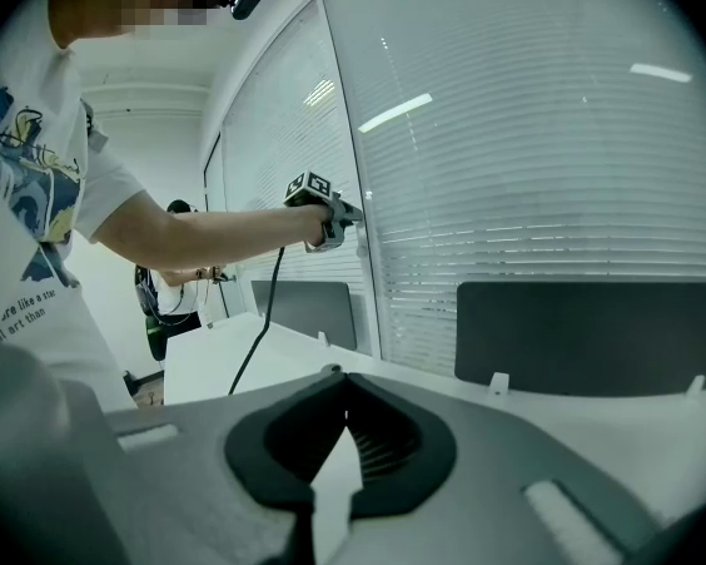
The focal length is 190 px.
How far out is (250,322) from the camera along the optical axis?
42.20 inches

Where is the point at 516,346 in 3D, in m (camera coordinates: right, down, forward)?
(0.330, 0.130, 0.305)

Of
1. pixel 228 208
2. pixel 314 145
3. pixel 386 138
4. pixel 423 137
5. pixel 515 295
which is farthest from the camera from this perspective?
pixel 228 208

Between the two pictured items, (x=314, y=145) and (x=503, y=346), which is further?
(x=314, y=145)

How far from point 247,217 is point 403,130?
0.423m

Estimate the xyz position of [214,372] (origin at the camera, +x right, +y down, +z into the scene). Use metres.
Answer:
(-0.501, 0.331, 0.558)

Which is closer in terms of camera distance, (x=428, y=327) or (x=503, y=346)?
(x=503, y=346)

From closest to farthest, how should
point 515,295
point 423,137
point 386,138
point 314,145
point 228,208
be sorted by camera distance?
point 515,295
point 423,137
point 386,138
point 314,145
point 228,208

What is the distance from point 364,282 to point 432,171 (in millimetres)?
343

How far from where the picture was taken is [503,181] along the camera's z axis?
291 mm

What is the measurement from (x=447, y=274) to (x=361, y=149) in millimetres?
417

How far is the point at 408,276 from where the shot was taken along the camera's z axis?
0.477 meters

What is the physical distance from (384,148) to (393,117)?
89 mm

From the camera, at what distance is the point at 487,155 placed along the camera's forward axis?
0.296 m

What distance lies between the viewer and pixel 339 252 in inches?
23.70

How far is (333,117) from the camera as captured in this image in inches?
19.47

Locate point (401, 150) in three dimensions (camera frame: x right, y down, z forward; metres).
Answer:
(0.122, -0.329, 0.410)

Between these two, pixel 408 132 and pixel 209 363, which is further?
pixel 209 363

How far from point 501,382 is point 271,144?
3.919ft

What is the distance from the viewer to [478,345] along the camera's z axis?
0.359m

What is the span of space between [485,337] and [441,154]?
1.348 ft

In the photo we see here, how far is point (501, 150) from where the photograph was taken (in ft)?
0.904

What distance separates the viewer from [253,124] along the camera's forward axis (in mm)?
804
